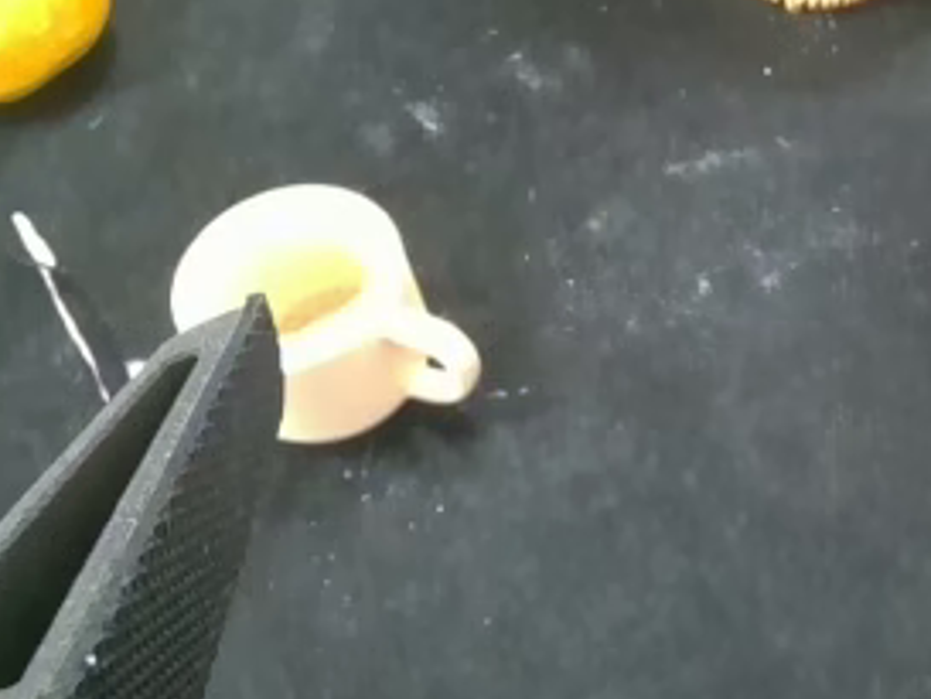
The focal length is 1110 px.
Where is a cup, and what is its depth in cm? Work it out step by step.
Pixel: (301, 247)
Edges: (238, 202), (380, 420)
Size in pixels = √((380 - 238)² + (420 - 202)²) = 260 px
Physical size ≈ 6.4 cm
Depth = focal length × physical size / size in pixels = 1110 × 6.4 / 260 = 27.3 cm
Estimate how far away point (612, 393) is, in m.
0.279
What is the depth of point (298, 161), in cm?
33.4
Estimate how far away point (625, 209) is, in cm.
31.0
